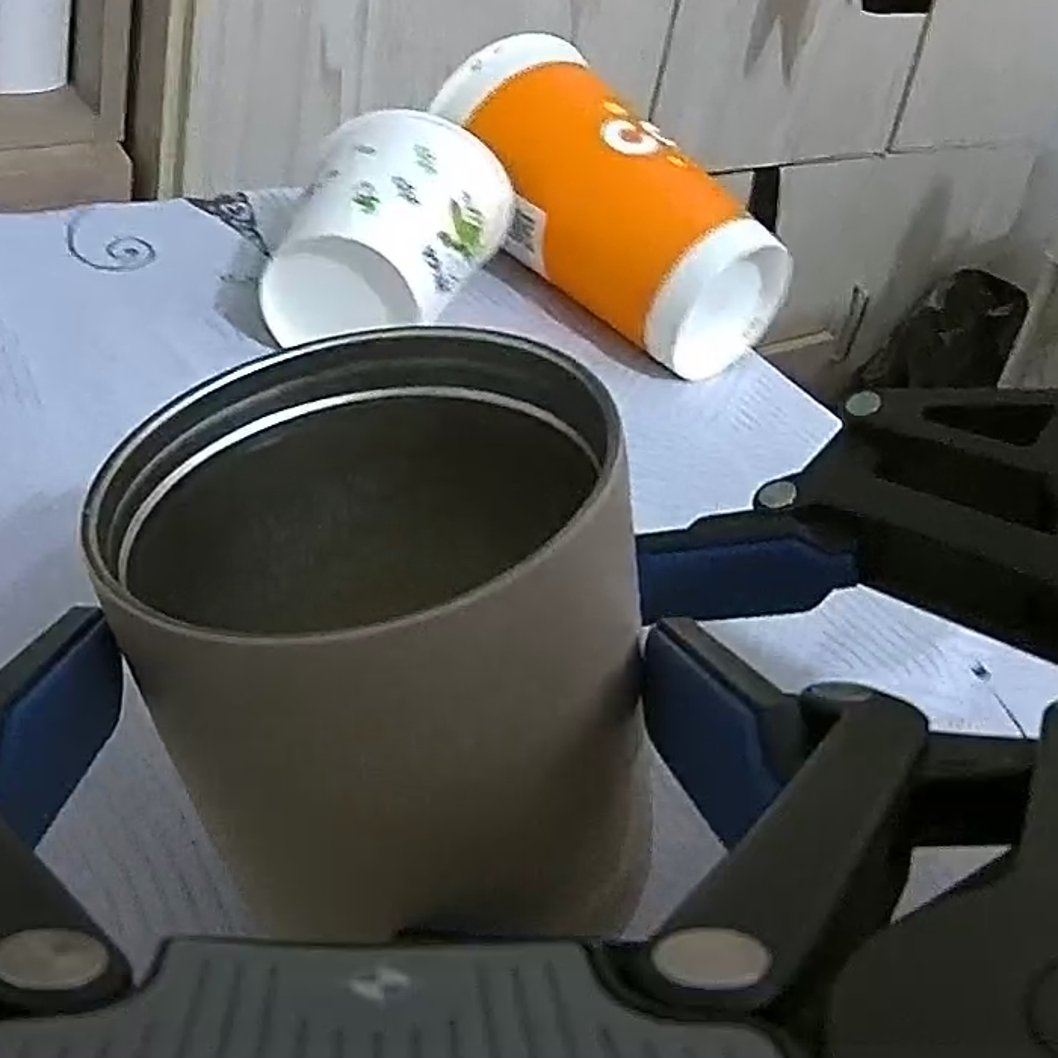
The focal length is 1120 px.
Input: Give your best guess for how wide the orange cup @ <623, 224> is.
Output: 6.9 cm
Input: How much distance separates the camera from the white patterned cup @ <404, 210>?
Output: 34.4 cm
Input: What length does the orange cup @ <623, 224> have?
Output: 15.4 cm
